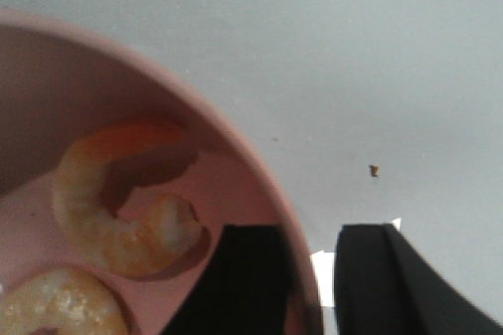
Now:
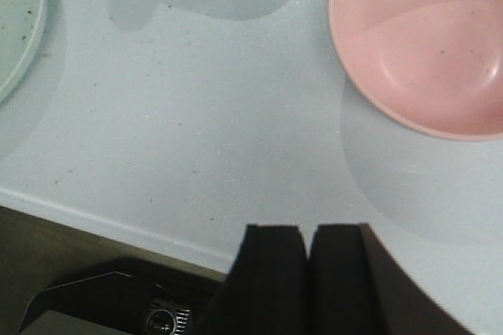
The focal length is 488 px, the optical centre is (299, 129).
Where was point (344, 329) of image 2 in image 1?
on the gripper
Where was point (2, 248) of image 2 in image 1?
out of view
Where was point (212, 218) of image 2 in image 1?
out of view
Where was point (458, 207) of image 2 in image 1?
out of view
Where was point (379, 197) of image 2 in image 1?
out of view
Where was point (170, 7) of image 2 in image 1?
out of view
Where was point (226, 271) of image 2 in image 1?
out of view
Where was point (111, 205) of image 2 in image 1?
out of view
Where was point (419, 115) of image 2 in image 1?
out of view
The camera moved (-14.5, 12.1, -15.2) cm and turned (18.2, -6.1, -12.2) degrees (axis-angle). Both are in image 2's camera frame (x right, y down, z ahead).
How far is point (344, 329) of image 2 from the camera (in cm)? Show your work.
Match in image 1: it moves with the camera, so can't triangulate
Depth ≈ 8.1 cm
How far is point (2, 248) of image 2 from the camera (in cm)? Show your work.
Match in image 1: out of view, so can't triangulate
Depth ≈ 102.4 cm
